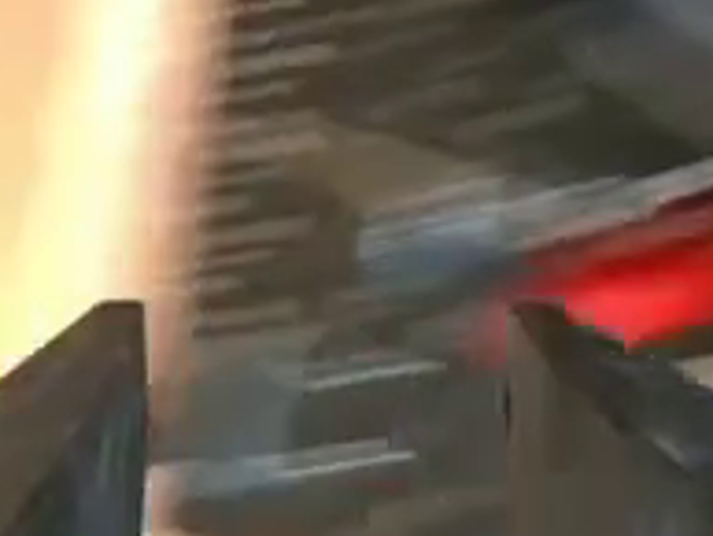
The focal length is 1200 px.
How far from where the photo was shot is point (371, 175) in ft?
1.009

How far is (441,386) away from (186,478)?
0.094 metres

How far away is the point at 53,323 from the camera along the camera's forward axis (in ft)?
1.290

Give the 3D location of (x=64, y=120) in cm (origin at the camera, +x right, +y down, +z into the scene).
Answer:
(-9.2, -4.7, 36.9)

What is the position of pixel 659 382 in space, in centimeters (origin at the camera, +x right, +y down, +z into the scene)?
(2.2, 0.8, 9.2)

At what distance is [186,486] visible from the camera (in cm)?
35.7

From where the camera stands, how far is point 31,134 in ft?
1.179

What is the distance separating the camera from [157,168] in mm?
350

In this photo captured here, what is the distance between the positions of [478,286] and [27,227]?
0.503 feet

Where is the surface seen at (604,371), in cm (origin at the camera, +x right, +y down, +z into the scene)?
(1.8, 0.7, 9.4)

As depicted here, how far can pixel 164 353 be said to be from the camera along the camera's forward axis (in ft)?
1.167

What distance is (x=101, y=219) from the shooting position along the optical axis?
15.05 inches

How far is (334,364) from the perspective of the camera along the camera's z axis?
0.321 meters

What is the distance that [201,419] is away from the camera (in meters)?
0.350
